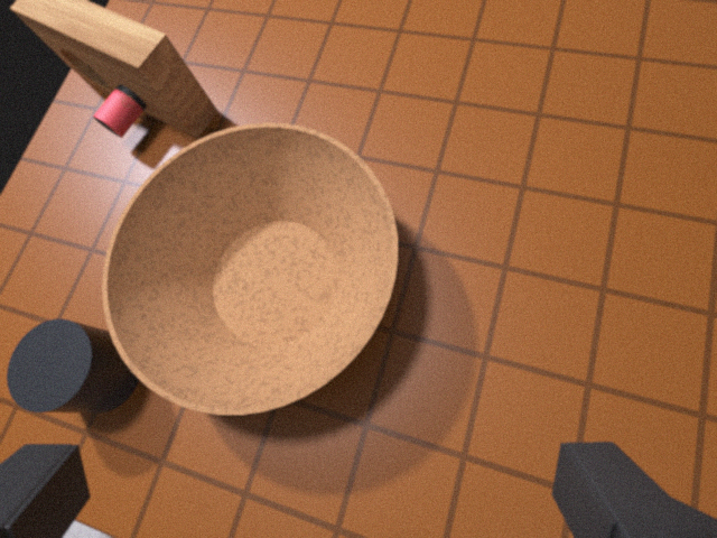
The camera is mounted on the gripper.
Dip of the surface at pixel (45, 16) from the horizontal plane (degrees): 1
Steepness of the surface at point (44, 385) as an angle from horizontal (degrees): 0
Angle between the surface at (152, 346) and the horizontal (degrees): 56
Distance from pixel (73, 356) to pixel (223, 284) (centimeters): 8.1
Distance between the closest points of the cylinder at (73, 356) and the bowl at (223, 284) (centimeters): 1.5
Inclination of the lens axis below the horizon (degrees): 70
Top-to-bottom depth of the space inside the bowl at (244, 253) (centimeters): 4.4
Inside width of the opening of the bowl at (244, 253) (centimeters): 14.2
